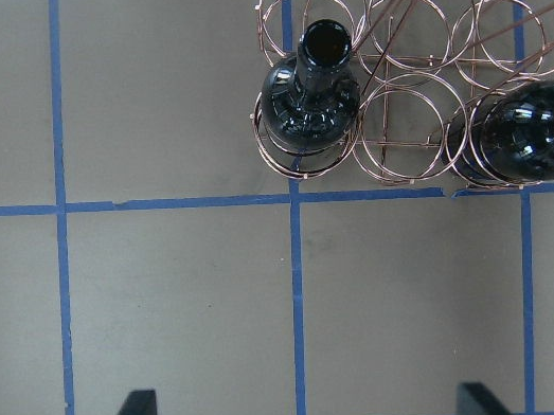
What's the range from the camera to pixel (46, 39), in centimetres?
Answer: Around 50.9 cm
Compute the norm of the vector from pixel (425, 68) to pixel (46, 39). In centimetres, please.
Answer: Around 39.4 cm
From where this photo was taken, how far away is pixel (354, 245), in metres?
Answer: Around 0.509 m
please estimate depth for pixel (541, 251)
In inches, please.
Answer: Around 19.9 in
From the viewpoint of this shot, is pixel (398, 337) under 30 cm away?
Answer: No
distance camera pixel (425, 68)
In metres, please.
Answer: Around 0.503 m
